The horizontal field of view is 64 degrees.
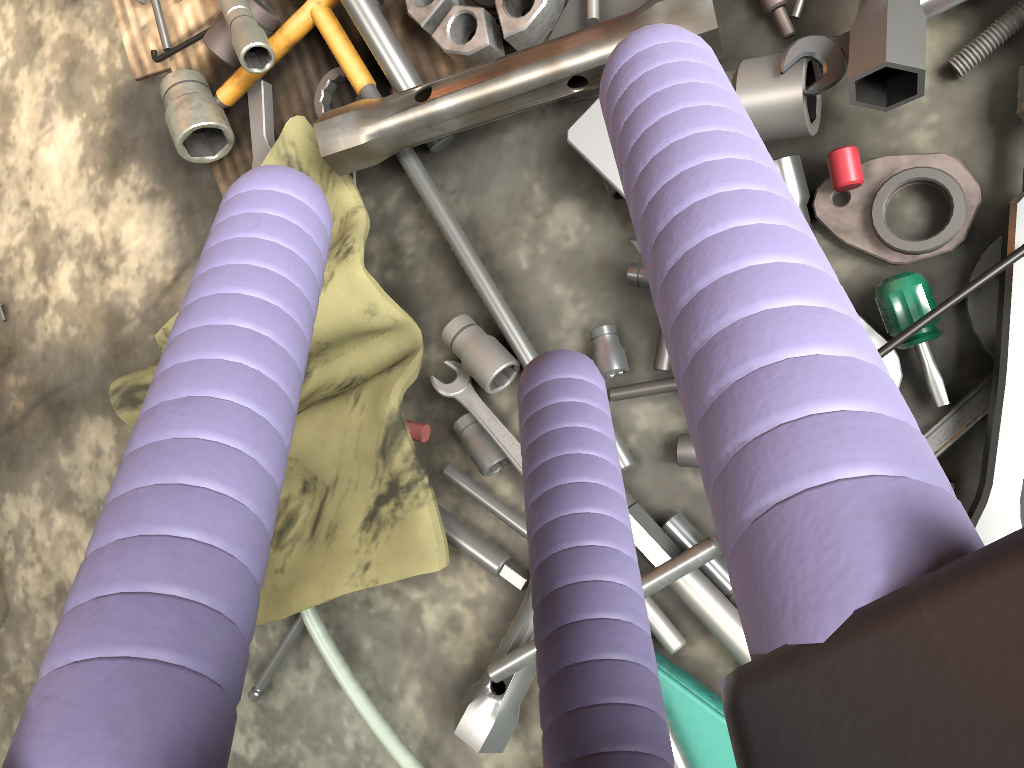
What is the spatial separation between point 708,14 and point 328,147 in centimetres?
16.8

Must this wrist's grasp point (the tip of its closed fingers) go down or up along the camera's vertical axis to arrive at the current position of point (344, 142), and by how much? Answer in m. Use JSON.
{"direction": "up", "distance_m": 0.079}

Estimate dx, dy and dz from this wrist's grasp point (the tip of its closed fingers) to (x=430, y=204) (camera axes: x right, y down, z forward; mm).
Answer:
(-35, -54, 235)

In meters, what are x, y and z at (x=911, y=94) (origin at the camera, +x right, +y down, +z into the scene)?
(0.132, -0.095, 0.270)

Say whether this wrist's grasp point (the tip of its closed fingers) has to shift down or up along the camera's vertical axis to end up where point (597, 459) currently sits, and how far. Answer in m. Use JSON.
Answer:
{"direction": "down", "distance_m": 0.040}

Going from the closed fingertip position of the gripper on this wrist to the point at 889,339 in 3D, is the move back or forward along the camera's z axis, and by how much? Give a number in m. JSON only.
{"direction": "forward", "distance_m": 0.170}

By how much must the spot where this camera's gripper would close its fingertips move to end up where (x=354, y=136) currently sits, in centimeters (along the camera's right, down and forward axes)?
(-6.6, -8.1, 21.9)

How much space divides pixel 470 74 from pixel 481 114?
1.7 centimetres

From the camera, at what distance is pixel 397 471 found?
0.363 m

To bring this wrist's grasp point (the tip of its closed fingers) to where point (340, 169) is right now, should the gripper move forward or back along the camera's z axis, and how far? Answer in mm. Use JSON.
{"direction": "forward", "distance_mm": 233}

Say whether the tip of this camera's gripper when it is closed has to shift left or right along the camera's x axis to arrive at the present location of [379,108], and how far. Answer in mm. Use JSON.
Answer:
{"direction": "left", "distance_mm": 55}

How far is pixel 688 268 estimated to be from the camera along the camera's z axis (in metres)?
0.075

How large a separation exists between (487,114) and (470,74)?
0.017m

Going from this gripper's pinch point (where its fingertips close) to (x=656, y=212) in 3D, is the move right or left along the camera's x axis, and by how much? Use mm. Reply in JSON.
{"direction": "right", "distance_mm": 17}

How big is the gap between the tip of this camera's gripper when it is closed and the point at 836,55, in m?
0.210

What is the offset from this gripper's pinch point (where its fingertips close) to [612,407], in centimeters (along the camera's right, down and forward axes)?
(4.6, 3.8, 21.6)

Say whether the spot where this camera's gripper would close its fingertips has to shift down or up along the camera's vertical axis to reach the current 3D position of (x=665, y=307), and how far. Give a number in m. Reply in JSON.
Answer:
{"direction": "down", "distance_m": 0.020}

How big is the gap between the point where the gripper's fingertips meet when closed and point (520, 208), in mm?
242

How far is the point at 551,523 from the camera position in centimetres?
12.5

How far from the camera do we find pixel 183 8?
1.517 ft
